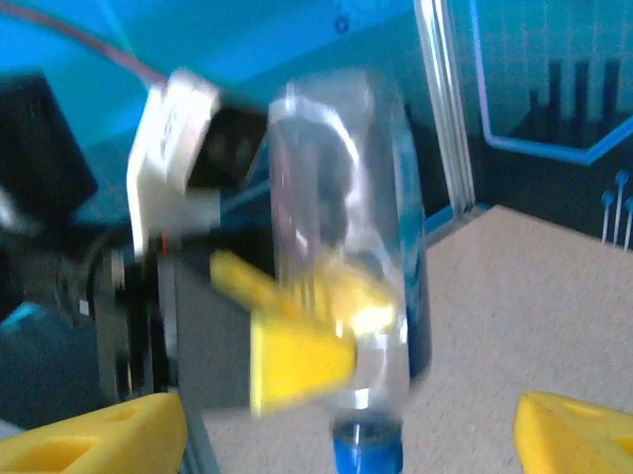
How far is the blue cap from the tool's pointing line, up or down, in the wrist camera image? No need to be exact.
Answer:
down by 7 centimetres
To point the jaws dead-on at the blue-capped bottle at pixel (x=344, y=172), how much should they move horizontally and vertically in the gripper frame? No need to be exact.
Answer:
left by 0 centimetres / up by 4 centimetres
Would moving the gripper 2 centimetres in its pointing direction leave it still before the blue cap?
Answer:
yes
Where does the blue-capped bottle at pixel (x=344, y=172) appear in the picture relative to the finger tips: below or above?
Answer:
above
